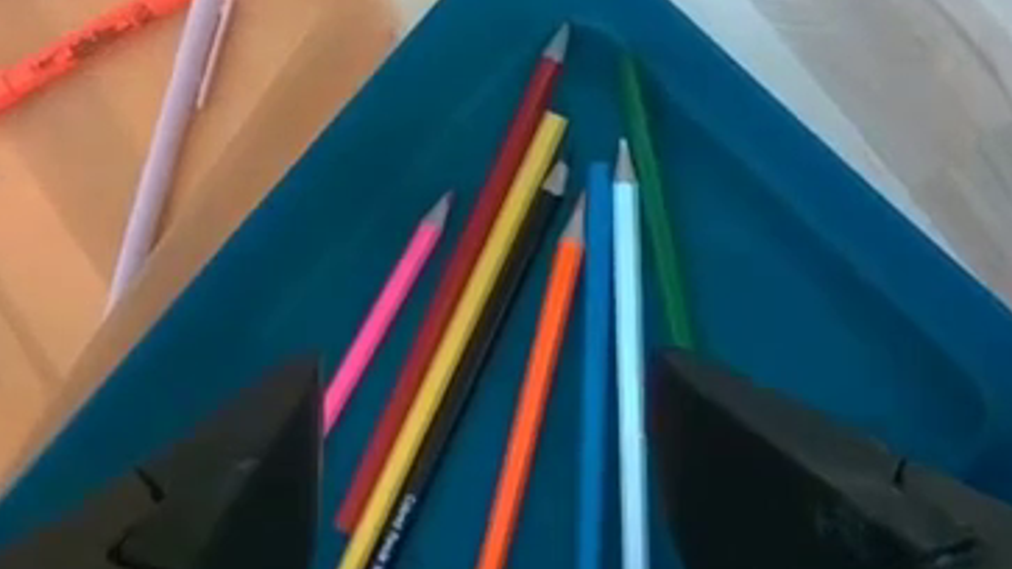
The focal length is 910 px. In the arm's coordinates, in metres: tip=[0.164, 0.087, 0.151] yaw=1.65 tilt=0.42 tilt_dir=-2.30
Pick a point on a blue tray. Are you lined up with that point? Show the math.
Blue tray: pixel (837, 308)
Spot straight below the gripper: (596, 257)
Offset right in the image ≈ 0.066 m
Offset up in the image ≈ -0.013 m
Image right, in the arm's axes = (cos(yaw), sin(yaw)) = (cos(1.65), sin(1.65)) = (-0.079, 0.997)
Image up, in the arm's axes = (-sin(yaw), cos(yaw)) = (-0.997, -0.079)
Move = offset right * image right + offset up * image up = 0.066 * (-0.079, 0.997) + (-0.013) * (-0.997, -0.079) = (0.008, 0.067) m
Goal = tip + move = (0.164, 0.087) + (0.008, 0.067) = (0.172, 0.154) m
Length of the move = sqrt(0.008^2 + 0.067^2) = 0.067 m
Lined up (within 0.02 m)? 0.067 >= 0.02, so no
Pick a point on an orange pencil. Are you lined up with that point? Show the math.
Orange pencil: pixel (567, 266)
Spot straight below the gripper: (596, 257)
Offset right in the image ≈ -0.008 m
Offset up in the image ≈ -0.003 m
Image right, in the arm's axes = (cos(yaw), sin(yaw)) = (cos(1.65), sin(1.65)) = (-0.079, 0.997)
Image up, in the arm's axes = (-sin(yaw), cos(yaw)) = (-0.997, -0.079)
Move = offset right * image right + offset up * image up = -0.008 * (-0.079, 0.997) + (-0.003) * (-0.997, -0.079) = (0.004, -0.008) m
Goal = tip + move = (0.164, 0.087) + (0.004, -0.008) = (0.168, 0.079) m
Length of the move = sqrt(0.004^2 + (-0.008)^2) = 0.009 m
Lined up (within 0.02 m)? 0.009 < 0.02, so yes
